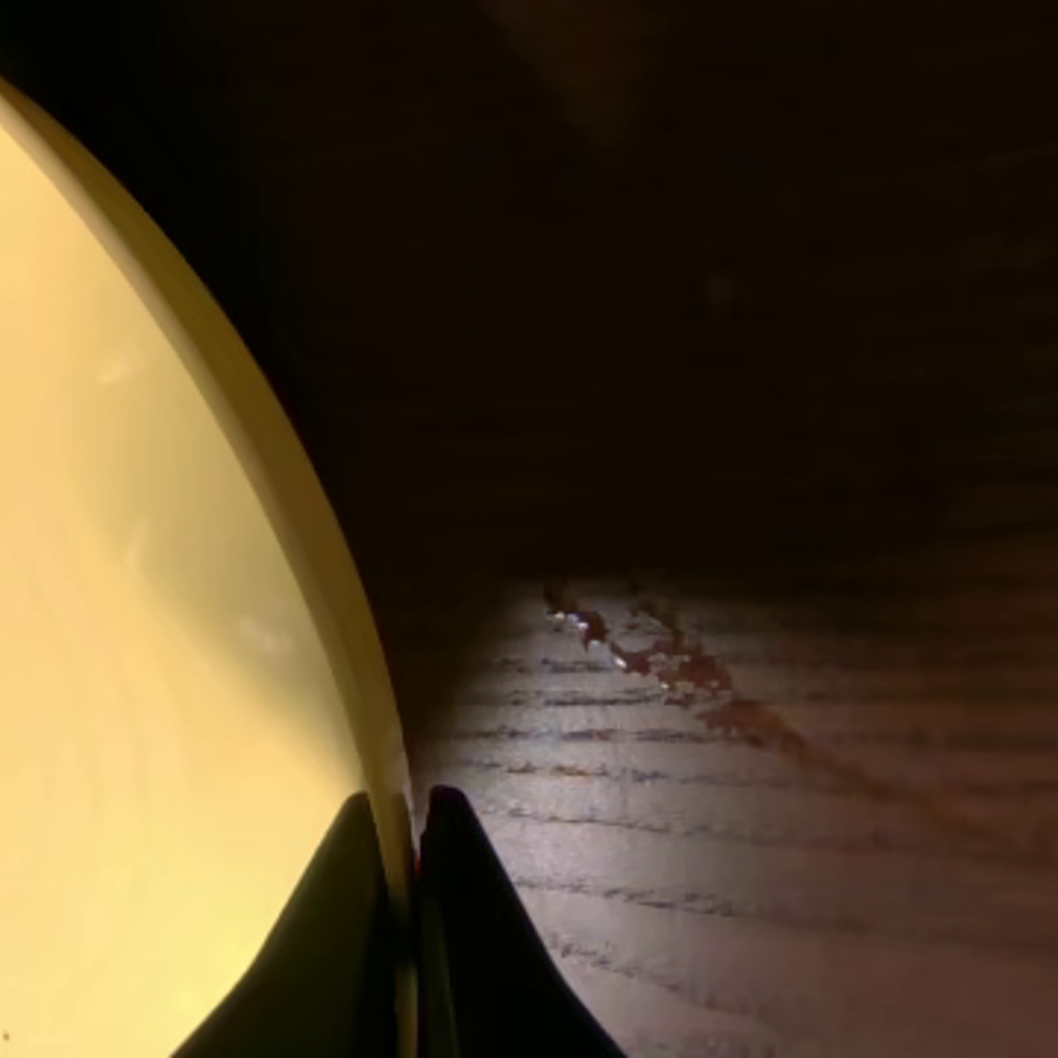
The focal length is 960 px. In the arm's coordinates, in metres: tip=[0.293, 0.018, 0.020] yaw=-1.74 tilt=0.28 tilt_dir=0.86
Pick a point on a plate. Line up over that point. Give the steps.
Plate: at (27, 659)
Going straight down, the gripper lands at: (442, 750)
Gap right in the picture: about -0.049 m
Gap up in the picture: about 0.012 m
Picture right, in the arm's axes = (cos(yaw), sin(yaw)) = (cos(-1.74), sin(-1.74)) = (-0.168, -0.986)
Picture up, in the arm's axes = (-sin(yaw), cos(yaw)) = (0.986, -0.168)
Move = gap right * picture right + gap up * picture up = -0.049 * (-0.168, -0.986) + 0.012 * (0.986, -0.168) = (0.020, 0.046) m
Target = tip + move = (0.293, 0.018) + (0.020, 0.046) = (0.313, 0.064) m
Length of the move = sqrt(0.020^2 + 0.046^2) = 0.050 m
Already lined up (within 0.02 m)? 0.050 >= 0.02, so no
